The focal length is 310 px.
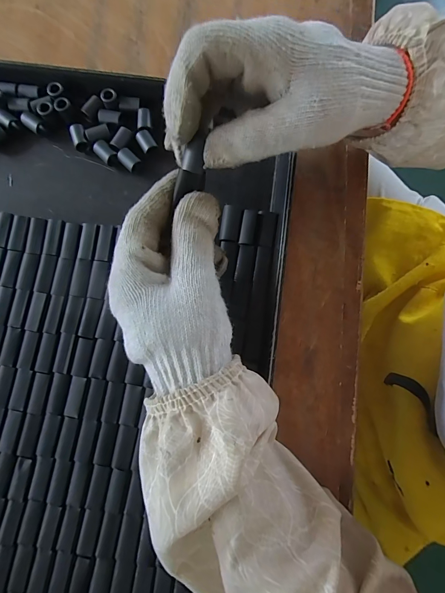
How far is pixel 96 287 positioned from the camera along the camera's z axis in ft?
0.86

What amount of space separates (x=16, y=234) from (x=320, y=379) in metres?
0.29

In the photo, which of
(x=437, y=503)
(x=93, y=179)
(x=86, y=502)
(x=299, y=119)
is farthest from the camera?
(x=437, y=503)

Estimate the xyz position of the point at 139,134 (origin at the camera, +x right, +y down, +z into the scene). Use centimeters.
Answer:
(-7.5, -14.6, 28.3)

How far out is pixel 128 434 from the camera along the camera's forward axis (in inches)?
9.65

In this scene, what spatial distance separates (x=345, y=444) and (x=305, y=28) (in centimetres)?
29.3

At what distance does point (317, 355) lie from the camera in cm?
26.9

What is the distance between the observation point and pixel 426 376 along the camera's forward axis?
341 mm

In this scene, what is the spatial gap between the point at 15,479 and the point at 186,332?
0.652 feet

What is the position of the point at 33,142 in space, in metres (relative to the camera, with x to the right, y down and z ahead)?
(-0.179, -0.146, 0.297)

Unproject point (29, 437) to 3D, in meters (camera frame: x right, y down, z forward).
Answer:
(-0.152, 0.111, 0.246)

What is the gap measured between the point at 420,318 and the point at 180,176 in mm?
334

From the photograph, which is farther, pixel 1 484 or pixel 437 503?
pixel 437 503

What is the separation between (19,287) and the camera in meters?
0.26

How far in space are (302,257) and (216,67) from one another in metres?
0.16

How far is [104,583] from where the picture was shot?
8.98 inches

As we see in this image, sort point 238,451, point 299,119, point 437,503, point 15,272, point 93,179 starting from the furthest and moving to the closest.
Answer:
point 437,503, point 93,179, point 15,272, point 299,119, point 238,451

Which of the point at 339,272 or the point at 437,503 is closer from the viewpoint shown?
the point at 339,272

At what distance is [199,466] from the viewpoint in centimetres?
15.9

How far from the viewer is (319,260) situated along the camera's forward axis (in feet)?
0.92

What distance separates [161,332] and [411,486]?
352mm

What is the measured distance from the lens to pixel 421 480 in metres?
0.33
